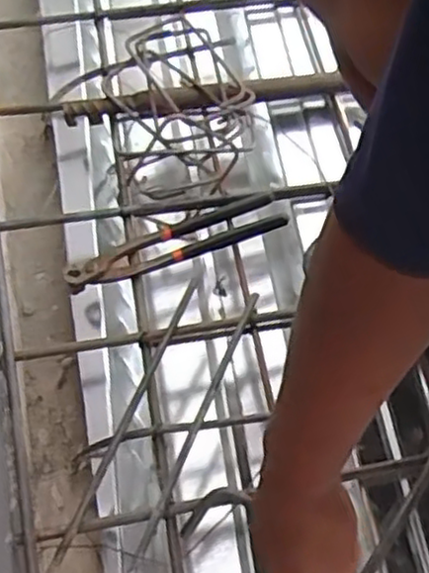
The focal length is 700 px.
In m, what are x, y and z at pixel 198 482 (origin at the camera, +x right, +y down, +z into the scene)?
(-0.017, 0.209, 0.754)

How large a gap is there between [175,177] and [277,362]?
268 millimetres

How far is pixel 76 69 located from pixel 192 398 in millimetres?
464

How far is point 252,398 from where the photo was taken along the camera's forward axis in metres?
0.791

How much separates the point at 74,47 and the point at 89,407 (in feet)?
1.539

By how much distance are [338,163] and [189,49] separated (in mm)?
228

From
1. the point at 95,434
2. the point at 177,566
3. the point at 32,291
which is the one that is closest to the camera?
the point at 177,566

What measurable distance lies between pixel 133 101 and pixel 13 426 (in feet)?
1.211

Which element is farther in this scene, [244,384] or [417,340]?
[244,384]

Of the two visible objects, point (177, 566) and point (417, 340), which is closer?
point (417, 340)

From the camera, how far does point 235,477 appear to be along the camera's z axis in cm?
75.1

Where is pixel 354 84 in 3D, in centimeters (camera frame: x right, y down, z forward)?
(8.9, -12.8, 44.0)

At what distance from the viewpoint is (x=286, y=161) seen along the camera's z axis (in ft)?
2.880

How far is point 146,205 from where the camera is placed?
2.365 feet

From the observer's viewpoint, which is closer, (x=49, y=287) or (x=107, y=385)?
(x=107, y=385)

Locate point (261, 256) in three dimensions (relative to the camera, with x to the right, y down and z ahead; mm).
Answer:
(59, -37, 864)

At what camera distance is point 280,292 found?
2.770 ft

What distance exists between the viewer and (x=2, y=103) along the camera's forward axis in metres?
0.972

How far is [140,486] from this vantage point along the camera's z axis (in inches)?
26.60

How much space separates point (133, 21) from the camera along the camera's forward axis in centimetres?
87.4

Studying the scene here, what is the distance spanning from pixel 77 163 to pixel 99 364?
26.6 cm

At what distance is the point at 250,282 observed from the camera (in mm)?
863

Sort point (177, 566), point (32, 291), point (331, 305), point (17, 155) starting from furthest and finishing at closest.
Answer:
point (17, 155) → point (32, 291) → point (177, 566) → point (331, 305)
